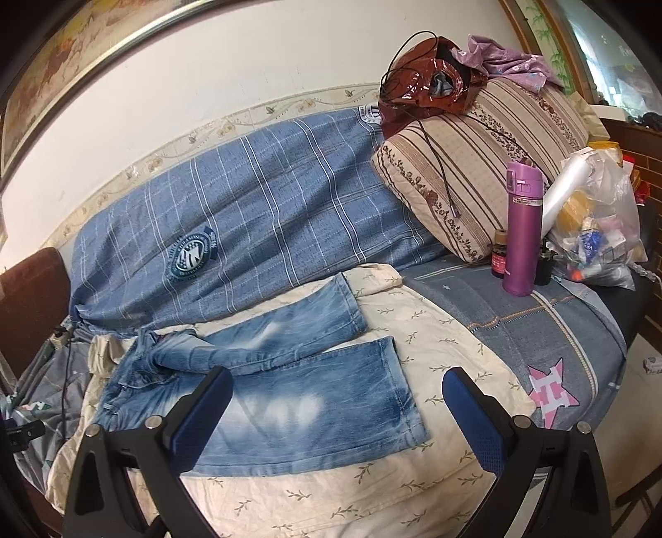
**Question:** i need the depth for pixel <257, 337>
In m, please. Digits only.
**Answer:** 0.431

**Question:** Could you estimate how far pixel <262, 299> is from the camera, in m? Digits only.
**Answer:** 0.545

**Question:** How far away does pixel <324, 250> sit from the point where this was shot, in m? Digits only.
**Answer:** 0.549

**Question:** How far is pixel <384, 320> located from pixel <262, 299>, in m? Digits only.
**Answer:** 0.285

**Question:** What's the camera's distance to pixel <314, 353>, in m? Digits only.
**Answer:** 0.359

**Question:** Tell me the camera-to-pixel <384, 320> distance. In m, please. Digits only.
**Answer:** 0.393

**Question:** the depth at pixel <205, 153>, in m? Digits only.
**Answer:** 0.565

